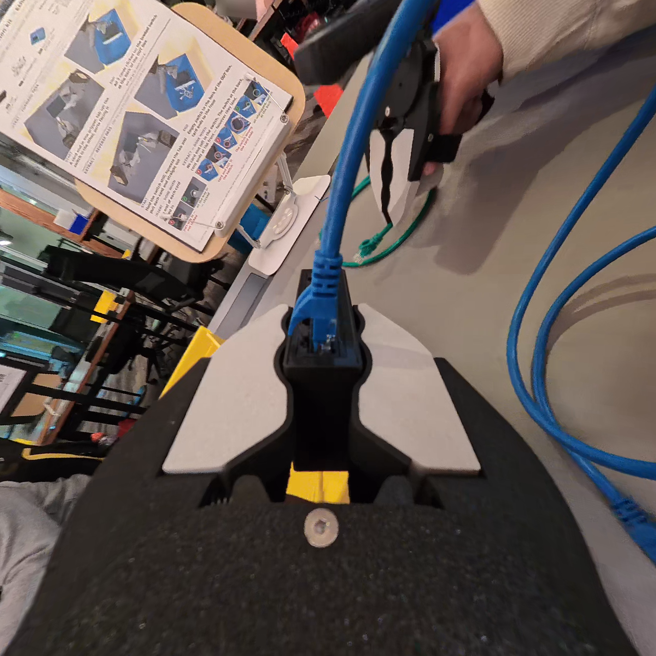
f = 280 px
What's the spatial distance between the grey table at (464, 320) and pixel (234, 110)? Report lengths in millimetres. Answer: 461
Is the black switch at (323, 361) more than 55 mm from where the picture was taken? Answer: yes
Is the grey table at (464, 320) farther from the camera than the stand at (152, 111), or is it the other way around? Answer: stand
